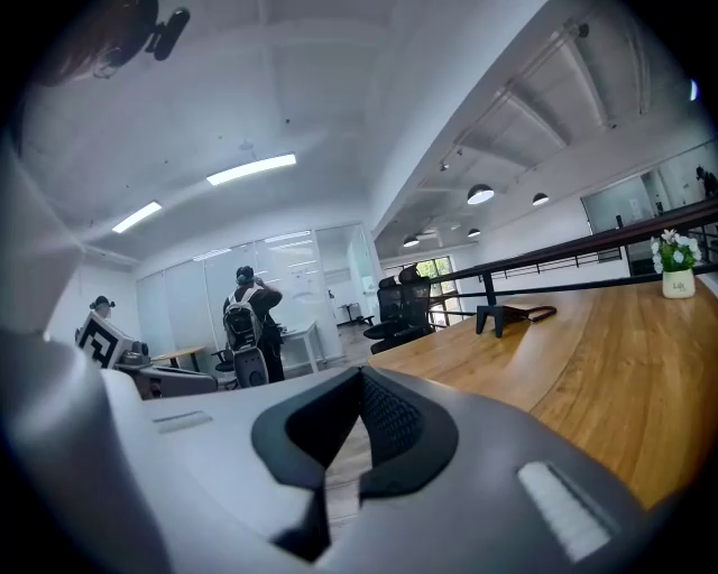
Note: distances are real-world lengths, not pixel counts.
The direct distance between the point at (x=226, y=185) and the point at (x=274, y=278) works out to 1.9 m.
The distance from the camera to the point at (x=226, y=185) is 2.3 m.
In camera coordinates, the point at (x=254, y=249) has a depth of 2.6 m.
